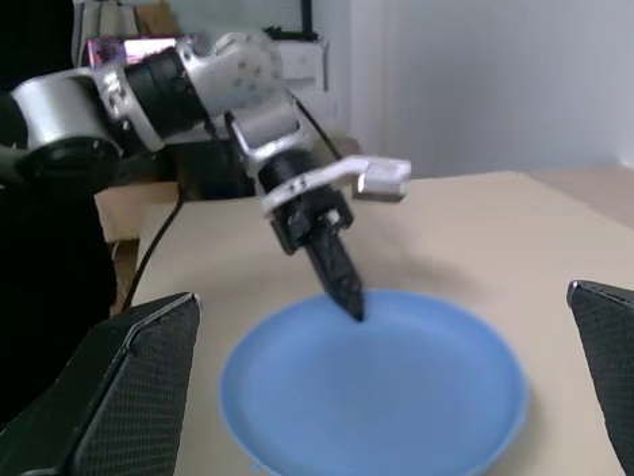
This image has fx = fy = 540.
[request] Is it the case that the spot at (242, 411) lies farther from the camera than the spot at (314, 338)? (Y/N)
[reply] N
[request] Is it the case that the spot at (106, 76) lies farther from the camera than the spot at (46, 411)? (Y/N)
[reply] Y
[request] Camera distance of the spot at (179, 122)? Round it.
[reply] I'd estimate 40 cm.
